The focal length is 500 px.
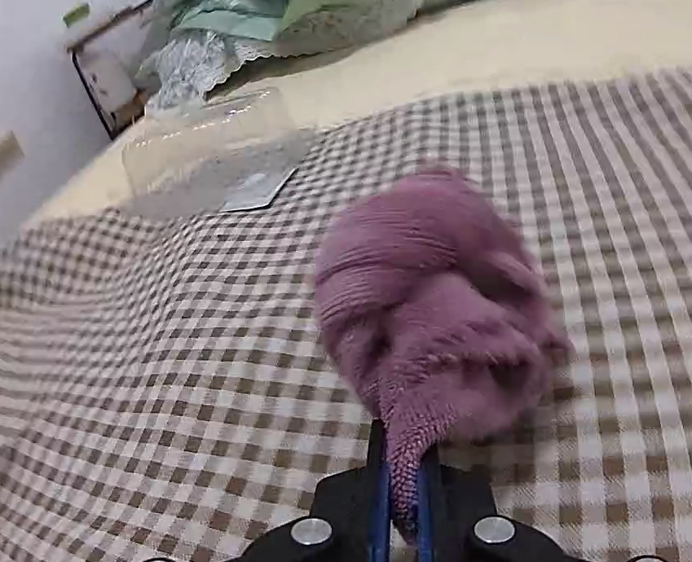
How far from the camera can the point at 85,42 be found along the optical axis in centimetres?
132.3

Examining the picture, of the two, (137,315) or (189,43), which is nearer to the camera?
(137,315)

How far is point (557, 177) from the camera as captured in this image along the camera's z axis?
21.7 cm

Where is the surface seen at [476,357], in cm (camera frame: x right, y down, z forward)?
(2.9, 1.7, 11.0)

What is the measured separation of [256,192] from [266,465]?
0.727ft

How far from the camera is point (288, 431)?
15.9 centimetres

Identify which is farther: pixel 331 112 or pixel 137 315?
pixel 331 112

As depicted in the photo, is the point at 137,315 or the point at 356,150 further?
the point at 356,150

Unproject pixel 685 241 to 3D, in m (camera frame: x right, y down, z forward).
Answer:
(0.124, -0.016, 0.153)

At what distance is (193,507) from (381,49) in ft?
2.010

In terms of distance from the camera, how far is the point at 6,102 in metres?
1.217

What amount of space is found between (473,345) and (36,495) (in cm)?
19.6

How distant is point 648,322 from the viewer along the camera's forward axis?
0.135 metres

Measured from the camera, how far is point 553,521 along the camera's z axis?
10.4 centimetres

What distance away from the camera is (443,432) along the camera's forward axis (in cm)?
10.5

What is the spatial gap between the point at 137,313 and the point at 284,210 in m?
0.105

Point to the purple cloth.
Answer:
[436,304]

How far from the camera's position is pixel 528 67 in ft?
1.208
